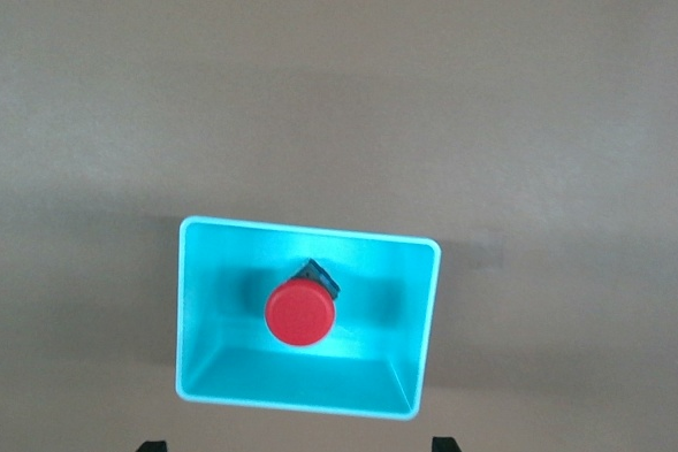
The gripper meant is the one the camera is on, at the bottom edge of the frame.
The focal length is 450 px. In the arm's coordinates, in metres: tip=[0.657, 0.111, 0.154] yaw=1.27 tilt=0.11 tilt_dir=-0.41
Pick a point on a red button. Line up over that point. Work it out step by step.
Red button: pixel (299, 307)
Where the gripper would land: (319, 318)
Error right in the image ≈ -0.007 m
Error up in the image ≈ 0.030 m
Image right, in the arm's axes = (cos(yaw), sin(yaw)) = (cos(1.27), sin(1.27)) = (0.296, 0.955)
Image up, in the arm's axes = (-sin(yaw), cos(yaw)) = (-0.955, 0.296)
Move = error right × image right + error up × image up = -0.007 × (0.296, 0.955) + 0.030 × (-0.955, 0.296) = (-0.031, 0.002) m
Target = tip + move = (0.657, 0.111) + (-0.031, 0.002) = (0.626, 0.113) m
Length of the move = √((-0.031)² + 0.002²) = 0.031 m
Lined up before the move (within 0.02 m)? 0.031 ≥ 0.02, so no
